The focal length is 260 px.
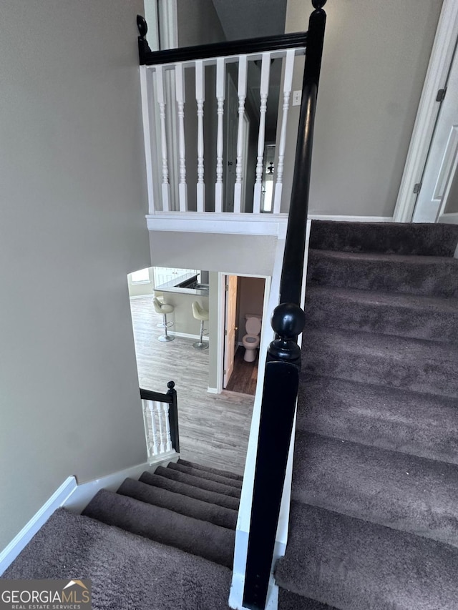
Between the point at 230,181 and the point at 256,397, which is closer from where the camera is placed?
the point at 256,397

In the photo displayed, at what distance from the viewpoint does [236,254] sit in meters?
1.81

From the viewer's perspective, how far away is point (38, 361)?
1.08 metres

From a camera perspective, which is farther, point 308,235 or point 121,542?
point 308,235

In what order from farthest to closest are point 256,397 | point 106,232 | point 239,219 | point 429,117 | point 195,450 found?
1. point 195,450
2. point 429,117
3. point 239,219
4. point 106,232
5. point 256,397

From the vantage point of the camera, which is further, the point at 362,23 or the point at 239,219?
the point at 362,23

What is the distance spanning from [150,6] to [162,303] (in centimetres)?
432

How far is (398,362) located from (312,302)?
1.61 feet

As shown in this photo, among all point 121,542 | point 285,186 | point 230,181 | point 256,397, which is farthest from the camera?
point 230,181

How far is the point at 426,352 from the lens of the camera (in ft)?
4.08

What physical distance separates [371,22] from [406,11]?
0.24 meters

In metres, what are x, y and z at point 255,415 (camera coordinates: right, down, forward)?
(0.09, 0.35, 0.84)

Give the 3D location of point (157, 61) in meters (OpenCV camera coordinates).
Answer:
(-0.42, -1.45, 1.55)

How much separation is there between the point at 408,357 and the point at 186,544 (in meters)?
1.39

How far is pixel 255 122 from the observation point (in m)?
5.68

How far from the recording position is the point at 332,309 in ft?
4.69

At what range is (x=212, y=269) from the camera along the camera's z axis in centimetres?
189

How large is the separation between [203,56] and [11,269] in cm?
156

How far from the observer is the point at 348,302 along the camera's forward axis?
1401 mm

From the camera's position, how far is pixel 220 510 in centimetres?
165

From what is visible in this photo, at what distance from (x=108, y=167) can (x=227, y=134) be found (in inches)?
115

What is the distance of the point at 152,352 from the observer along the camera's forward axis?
207 inches

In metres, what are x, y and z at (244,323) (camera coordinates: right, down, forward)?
(0.34, 0.41, 5.78)
